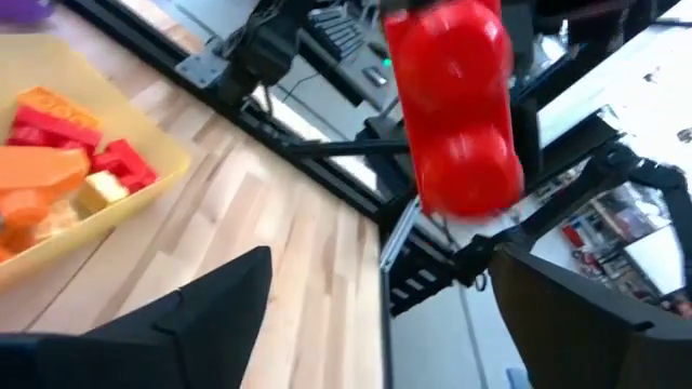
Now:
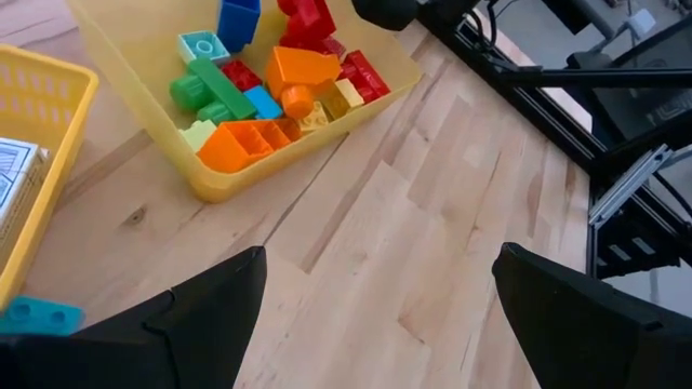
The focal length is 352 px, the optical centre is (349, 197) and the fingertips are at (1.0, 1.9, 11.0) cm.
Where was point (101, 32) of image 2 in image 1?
out of view
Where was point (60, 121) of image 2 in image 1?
out of view
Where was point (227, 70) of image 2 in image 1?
out of view
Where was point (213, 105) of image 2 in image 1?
out of view
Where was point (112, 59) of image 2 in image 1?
out of view
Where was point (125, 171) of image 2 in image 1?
out of view
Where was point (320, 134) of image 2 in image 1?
[67, 237]
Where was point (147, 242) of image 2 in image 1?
out of view
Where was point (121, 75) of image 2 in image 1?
out of view
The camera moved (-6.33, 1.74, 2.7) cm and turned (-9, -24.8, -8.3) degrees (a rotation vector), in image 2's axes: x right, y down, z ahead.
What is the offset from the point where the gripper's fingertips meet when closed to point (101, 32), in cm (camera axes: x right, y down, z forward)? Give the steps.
Same point in image 1: out of view, so can't triangulate
Estimated depth: about 22.6 cm
Right of the camera: about -16.2 cm
Down from the camera: about -10.8 cm
Offset = (right, down, depth) - fingertips = (-16.2, -10.8, 22.6) - (1.0, 1.9, 11.0) = (-17.2, -12.7, 11.6) cm
Between the fingers? no
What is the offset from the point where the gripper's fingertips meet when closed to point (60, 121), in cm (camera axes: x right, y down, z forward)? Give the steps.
Same point in image 1: out of view, so can't triangulate
Estimated depth: about 23.7 cm
Right of the camera: about -19.8 cm
Down from the camera: about -5.2 cm
Offset = (right, down, depth) - fingertips = (-19.8, -5.2, 23.7) - (1.0, 1.9, 11.0) = (-20.8, -7.1, 12.7) cm
Between the fingers? no
